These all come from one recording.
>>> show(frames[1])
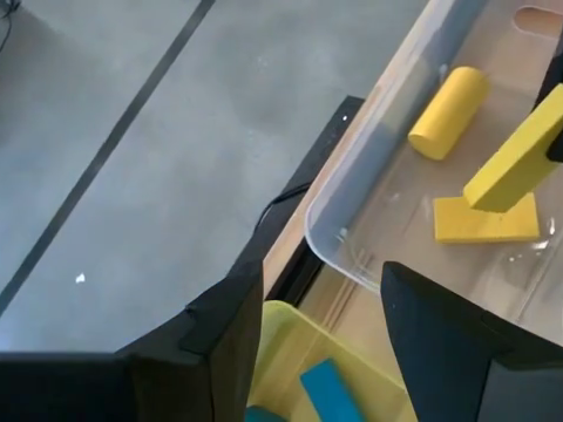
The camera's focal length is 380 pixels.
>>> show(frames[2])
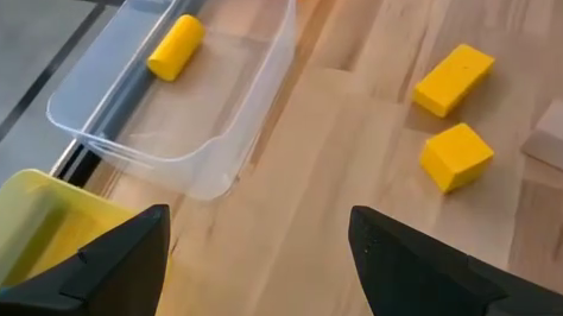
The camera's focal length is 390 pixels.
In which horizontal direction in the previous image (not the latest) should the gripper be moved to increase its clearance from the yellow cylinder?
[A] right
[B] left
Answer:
B
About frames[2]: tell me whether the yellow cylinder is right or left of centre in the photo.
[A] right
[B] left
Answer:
B
